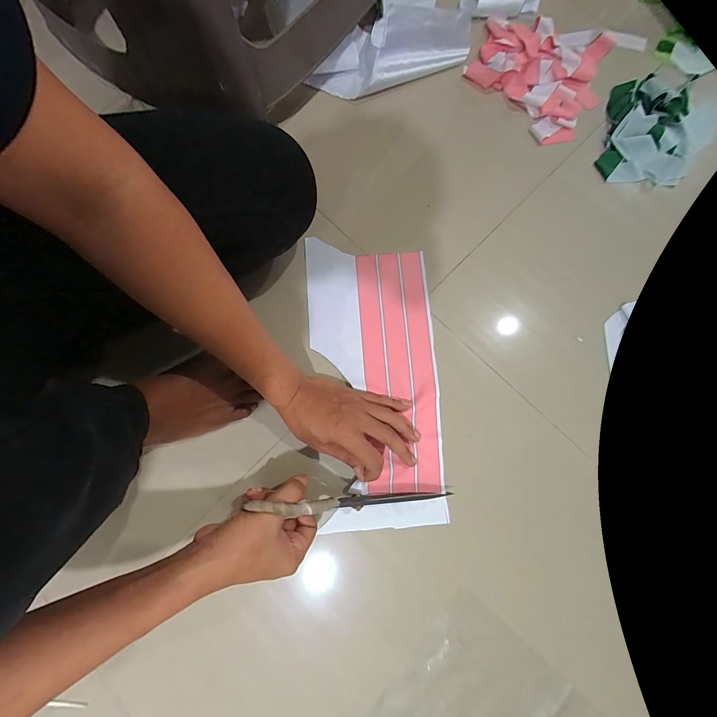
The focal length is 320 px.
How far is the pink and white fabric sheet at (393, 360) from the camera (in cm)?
44.4
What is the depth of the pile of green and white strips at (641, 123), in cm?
50.4
